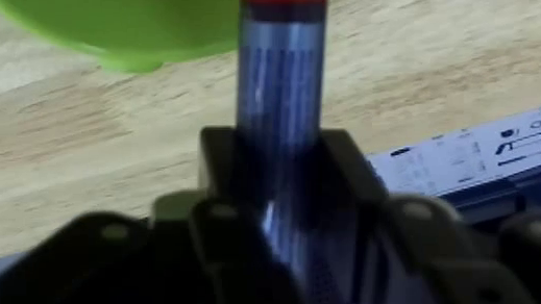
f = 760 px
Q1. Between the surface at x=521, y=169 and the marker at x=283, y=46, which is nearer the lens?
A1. The marker at x=283, y=46

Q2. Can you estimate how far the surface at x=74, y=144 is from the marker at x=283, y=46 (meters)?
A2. 0.222m

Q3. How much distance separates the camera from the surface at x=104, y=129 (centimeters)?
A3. 34.6cm

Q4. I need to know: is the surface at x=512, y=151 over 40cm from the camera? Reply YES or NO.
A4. YES

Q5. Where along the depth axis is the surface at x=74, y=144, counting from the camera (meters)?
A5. 0.352m

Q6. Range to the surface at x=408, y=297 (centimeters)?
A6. 11.8cm

